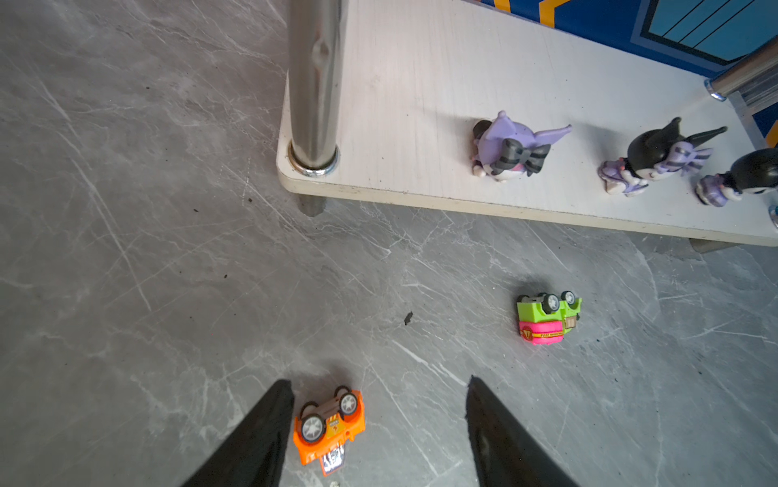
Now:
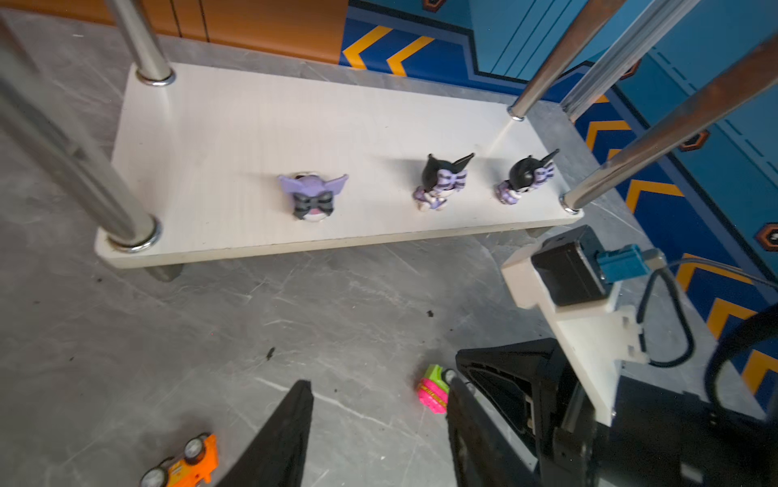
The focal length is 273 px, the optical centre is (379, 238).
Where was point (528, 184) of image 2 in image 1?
[768, 184]
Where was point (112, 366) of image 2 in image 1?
[261, 293]
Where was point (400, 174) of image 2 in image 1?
[583, 142]
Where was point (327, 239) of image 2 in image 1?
[505, 205]
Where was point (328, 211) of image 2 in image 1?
[535, 169]
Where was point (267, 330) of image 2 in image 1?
[406, 292]
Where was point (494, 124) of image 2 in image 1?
[685, 99]
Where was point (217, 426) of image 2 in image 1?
[356, 383]
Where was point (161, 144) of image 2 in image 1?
hidden
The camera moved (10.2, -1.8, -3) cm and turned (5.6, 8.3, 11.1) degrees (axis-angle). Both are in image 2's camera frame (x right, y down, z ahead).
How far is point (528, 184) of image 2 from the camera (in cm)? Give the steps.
Match in image 1: (768, 184)
Lens distortion: small
Without the rotation = (768, 184) rotated by (-5.6, -8.3, -11.1) degrees = (650, 161)
Parallax in x = 650 - 528 = 122 px
Pixels from centre = 650 - 379 = 271 px
Depth = (focal length · move right - pixels from centre · move ahead) / parallax = (273 · 10.2 - 271 · (-3)) / 122 = (2784.6 - (-813)) / 122 = 3597.6 / 122 = 29.5 cm
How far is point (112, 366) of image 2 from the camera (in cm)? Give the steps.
Match in image 1: (261, 293)
Lens distortion: small
Without the rotation = (261, 293) rotated by (-5.6, -8.3, -11.1) degrees = (224, 355)
Parallax in x = 224 - 112 = 112 px
Pixels from centre = 224 - 379 = -155 px
Depth = (focal length · move right - pixels from centre · move ahead) / parallax = (273 · 10.2 - (-155) · (-3)) / 112 = (2784.6 - 465) / 112 = 2319.6 / 112 = 20.7 cm
